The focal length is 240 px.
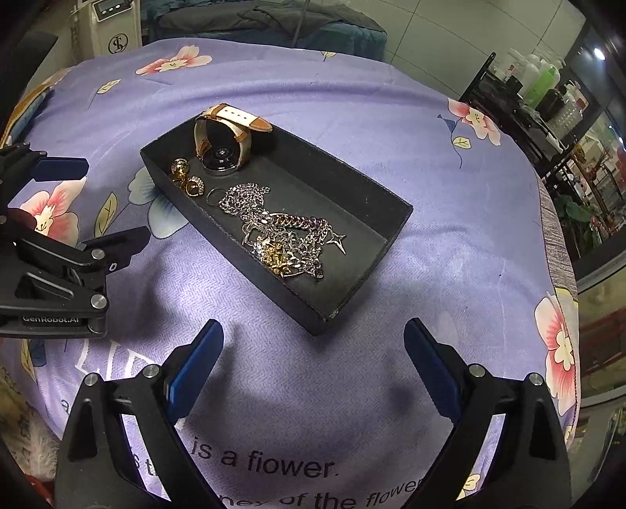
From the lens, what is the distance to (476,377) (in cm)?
6.2

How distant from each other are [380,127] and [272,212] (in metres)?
0.182

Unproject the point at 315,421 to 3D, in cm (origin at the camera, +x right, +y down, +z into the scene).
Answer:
(0.2, 9.7, 11.3)

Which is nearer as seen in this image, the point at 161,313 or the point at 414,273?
the point at 161,313

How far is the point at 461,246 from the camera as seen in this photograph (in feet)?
0.594

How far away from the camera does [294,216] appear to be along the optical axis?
0.170m

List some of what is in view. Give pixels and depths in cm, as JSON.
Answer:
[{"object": "small star charm", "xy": [338, 240], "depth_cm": 17.3}]

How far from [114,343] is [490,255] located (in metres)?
0.314

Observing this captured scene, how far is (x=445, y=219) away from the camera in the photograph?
0.194m

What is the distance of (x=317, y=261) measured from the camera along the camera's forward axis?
0.529 feet

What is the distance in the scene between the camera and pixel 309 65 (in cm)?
29.9

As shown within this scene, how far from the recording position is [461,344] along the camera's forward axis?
14.0 centimetres

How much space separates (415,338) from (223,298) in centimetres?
11.4

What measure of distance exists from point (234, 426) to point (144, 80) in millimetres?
465

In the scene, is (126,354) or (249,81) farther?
(249,81)

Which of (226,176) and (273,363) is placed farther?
(226,176)

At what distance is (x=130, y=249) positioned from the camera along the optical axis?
0.106 metres

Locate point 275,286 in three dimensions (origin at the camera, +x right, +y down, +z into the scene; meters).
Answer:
(-0.019, 0.017, 0.120)
